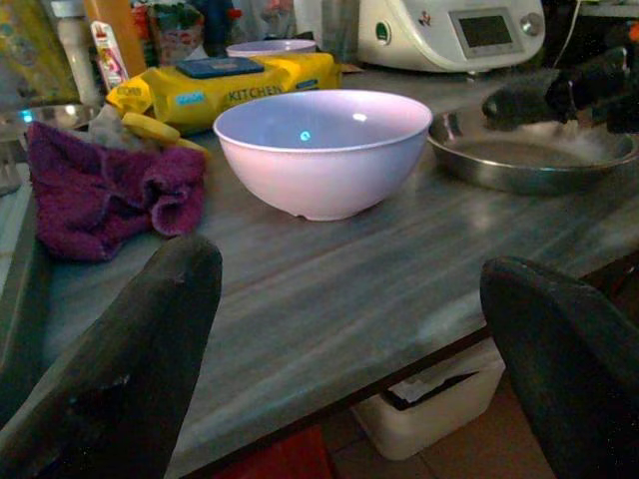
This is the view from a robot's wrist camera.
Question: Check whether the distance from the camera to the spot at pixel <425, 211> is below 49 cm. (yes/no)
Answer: Yes

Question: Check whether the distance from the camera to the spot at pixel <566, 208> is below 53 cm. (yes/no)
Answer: Yes

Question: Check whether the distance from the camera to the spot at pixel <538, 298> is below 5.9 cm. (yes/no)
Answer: No

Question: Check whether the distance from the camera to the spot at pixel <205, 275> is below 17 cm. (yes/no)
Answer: Yes

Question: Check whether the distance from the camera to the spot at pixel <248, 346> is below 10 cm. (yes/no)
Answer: No

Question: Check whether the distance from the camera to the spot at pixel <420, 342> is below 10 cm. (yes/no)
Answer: No

